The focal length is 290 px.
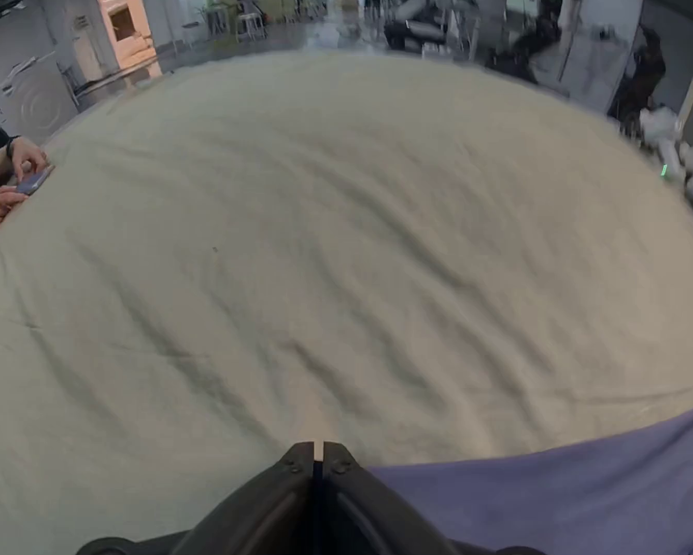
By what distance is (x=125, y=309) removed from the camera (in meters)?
0.139

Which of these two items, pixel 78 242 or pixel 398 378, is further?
pixel 78 242

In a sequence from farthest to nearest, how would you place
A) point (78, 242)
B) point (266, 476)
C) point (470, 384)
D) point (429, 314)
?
point (78, 242), point (429, 314), point (470, 384), point (266, 476)

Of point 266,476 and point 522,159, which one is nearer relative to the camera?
point 266,476

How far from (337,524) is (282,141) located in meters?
0.276

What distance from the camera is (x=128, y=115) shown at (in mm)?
366

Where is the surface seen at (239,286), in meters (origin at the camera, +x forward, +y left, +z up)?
(0.152, 0.058, -0.004)

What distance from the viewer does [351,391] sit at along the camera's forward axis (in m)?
0.122

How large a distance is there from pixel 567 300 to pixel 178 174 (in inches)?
12.41

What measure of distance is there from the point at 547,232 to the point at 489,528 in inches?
8.15

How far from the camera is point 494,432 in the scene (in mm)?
112

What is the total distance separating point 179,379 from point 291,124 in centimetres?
25.9

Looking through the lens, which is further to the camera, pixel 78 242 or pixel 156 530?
pixel 78 242

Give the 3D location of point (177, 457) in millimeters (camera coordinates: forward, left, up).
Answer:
(96, 73, -76)

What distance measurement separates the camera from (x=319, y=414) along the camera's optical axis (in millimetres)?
115

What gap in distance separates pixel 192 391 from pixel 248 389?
0.028 meters

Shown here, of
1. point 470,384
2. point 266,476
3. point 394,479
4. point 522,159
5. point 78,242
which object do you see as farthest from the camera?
point 522,159

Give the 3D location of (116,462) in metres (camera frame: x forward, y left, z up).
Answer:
(0.088, 0.107, -0.083)

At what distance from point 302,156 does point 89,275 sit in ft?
0.620

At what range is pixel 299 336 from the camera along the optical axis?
0.136 m

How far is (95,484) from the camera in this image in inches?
3.11

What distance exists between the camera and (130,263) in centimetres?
16.1

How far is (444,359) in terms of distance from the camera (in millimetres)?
133
